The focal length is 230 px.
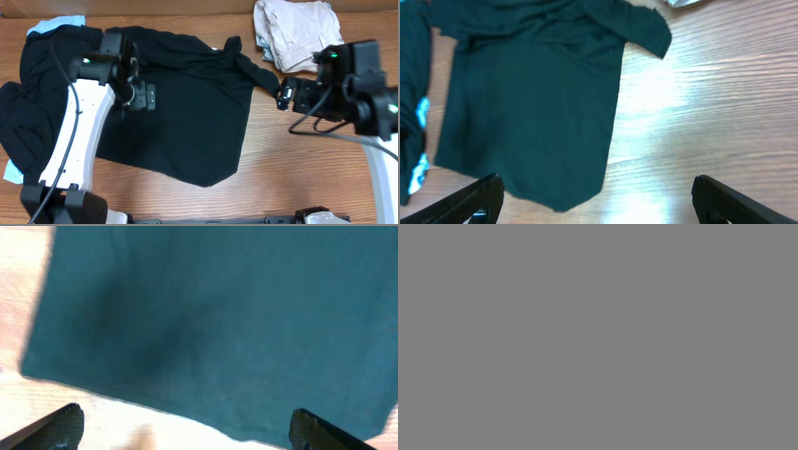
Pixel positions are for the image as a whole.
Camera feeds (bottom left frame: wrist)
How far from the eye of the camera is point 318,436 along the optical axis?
0.259 feet

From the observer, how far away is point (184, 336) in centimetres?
28.7

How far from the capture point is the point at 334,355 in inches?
12.30

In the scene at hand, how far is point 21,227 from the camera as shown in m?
0.23

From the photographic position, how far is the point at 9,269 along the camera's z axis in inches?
9.63

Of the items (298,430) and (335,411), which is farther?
(335,411)

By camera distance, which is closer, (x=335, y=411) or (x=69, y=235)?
(x=69, y=235)

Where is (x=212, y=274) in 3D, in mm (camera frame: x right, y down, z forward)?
(15, -73, 267)

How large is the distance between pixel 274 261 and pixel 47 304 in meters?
0.27

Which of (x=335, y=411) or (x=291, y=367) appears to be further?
(x=335, y=411)

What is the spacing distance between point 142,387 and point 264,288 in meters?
0.20

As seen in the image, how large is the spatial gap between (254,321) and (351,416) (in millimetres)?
214

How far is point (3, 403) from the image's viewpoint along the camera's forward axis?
294 millimetres

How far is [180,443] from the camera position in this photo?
338 millimetres

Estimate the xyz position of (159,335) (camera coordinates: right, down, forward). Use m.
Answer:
(-0.048, -0.003, 0.284)

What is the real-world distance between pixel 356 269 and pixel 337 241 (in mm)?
42

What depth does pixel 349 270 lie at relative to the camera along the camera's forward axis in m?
0.28

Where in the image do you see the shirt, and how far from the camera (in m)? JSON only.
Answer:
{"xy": [230, 313], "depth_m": 0.283}
